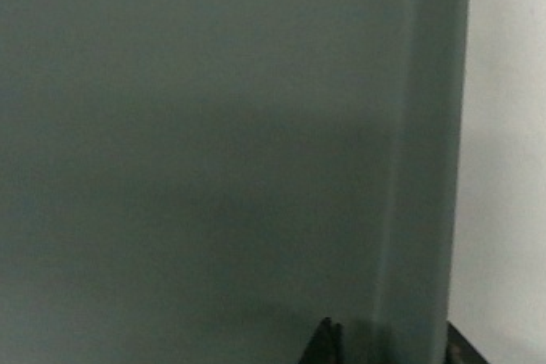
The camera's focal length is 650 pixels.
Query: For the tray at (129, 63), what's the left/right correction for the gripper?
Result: 4.6 cm to the left
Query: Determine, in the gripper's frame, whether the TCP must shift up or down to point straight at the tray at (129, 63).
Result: up
